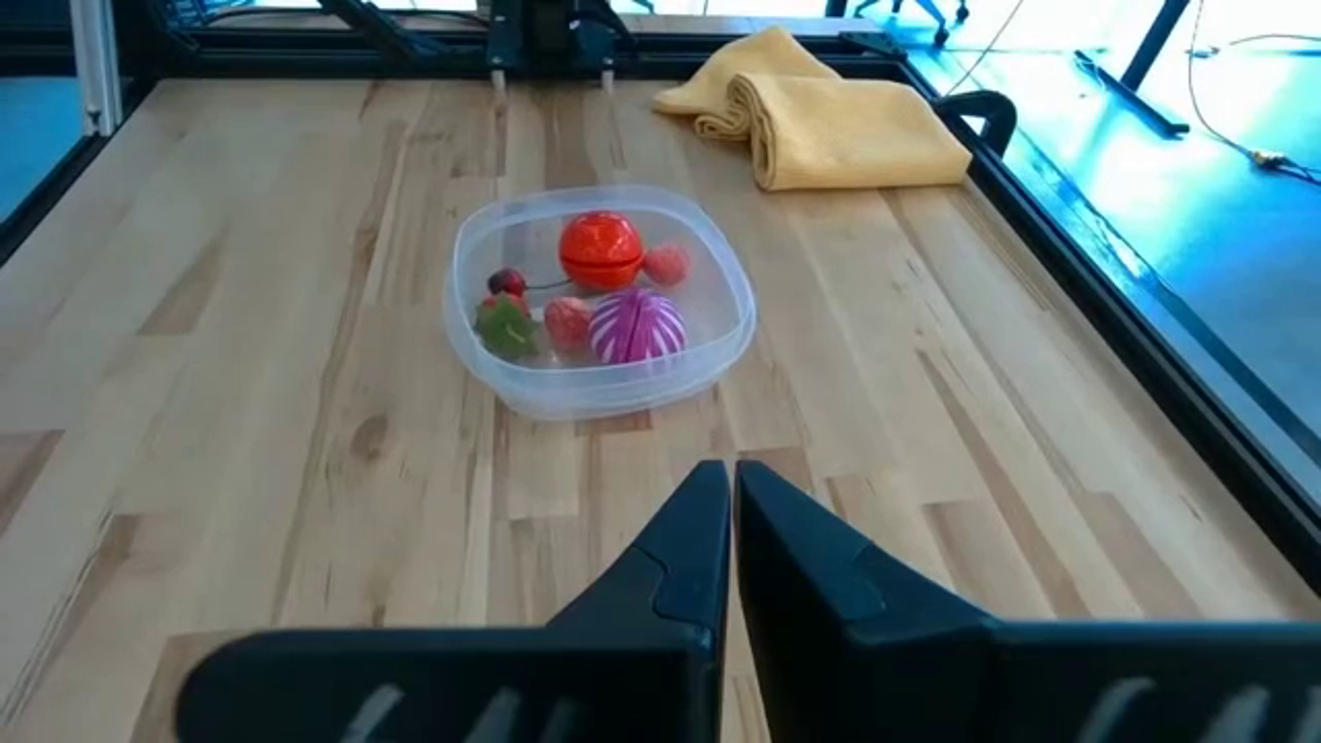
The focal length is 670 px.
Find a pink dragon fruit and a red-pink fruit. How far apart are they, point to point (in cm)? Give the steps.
Pink dragon fruit: at (634, 329), depth ≈ 37.8 cm
Red-pink fruit: at (566, 310), depth ≈ 39.8 cm
Difference across the image ≈ 4.3 cm
Depth difference = 39.8 − 37.8 = 2.0 cm
Distance = √(difference across the image² + depth difference²) = √(4.3² + 2.0²) = 4.7 cm
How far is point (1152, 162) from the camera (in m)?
2.639
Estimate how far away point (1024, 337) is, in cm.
45.2
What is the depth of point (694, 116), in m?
0.638
